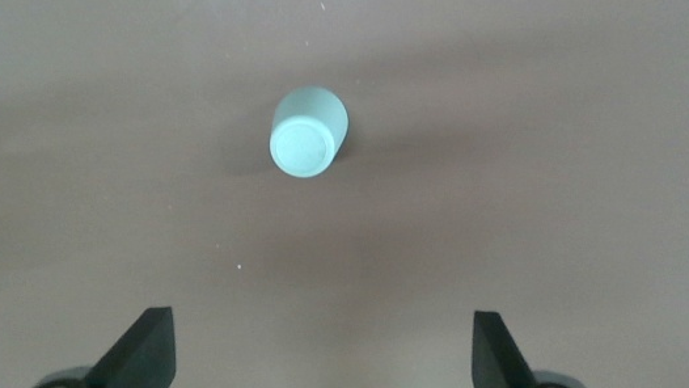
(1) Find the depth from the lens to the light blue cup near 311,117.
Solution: roughly 438 millimetres
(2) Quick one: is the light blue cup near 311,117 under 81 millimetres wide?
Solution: yes
